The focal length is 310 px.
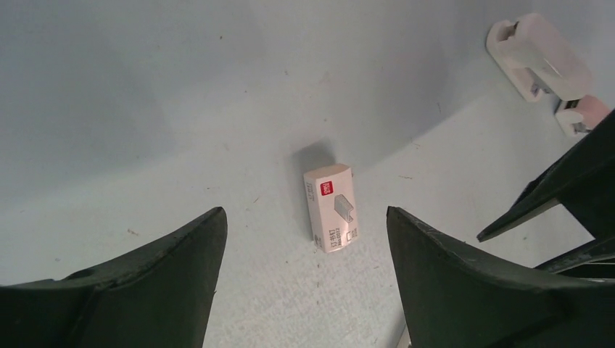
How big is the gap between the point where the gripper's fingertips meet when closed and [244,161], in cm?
6.0

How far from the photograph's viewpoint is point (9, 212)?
13.9 cm

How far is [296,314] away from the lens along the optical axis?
23.0 cm

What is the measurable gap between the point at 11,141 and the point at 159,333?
11.8 centimetres

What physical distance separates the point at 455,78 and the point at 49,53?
0.908ft

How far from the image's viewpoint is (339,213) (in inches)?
8.14

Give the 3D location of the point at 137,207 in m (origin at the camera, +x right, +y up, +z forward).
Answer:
(-0.091, -0.017, 0.164)

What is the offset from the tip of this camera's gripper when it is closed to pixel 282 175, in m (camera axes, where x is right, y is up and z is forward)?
(-0.016, 0.018, 0.054)

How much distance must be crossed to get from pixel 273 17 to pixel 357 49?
0.209ft

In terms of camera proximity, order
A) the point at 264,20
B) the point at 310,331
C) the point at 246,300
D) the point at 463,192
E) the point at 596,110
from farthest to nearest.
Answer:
the point at 596,110
the point at 463,192
the point at 310,331
the point at 246,300
the point at 264,20

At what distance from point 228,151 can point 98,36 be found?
8.1cm

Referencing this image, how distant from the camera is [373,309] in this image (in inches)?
10.65

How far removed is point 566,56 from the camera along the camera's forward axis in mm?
268

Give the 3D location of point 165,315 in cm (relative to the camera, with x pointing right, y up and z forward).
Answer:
(-4.0, -3.9, 8.6)

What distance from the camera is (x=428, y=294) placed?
9.6cm

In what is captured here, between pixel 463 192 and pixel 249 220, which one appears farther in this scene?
pixel 463 192

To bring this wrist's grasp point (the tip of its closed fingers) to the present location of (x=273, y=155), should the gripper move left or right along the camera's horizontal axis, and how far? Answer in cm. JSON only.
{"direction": "left", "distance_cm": 2.1}

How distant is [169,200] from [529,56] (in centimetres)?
30.5

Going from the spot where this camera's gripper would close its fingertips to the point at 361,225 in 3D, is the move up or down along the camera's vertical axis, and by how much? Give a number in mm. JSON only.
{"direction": "down", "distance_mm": 22}

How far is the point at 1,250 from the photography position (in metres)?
0.140

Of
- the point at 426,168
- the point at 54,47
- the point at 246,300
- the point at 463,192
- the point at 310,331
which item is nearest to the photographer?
the point at 54,47

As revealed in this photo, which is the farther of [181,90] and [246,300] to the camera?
[246,300]

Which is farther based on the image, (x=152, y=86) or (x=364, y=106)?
(x=364, y=106)

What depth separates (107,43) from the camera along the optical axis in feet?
0.475

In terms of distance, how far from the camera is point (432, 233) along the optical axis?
0.103 m

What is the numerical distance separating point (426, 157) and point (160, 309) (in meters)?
0.238

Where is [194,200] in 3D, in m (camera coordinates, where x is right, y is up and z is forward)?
(-0.066, -0.015, 0.178)
